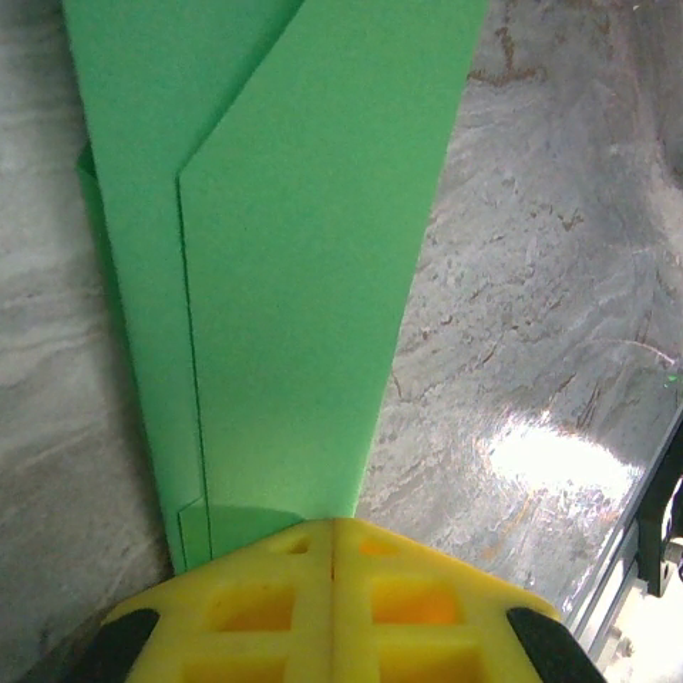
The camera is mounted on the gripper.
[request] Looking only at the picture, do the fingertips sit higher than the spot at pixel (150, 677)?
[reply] yes
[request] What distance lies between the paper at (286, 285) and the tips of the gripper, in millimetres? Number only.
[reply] 47
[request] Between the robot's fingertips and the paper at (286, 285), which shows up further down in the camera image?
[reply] the robot's fingertips
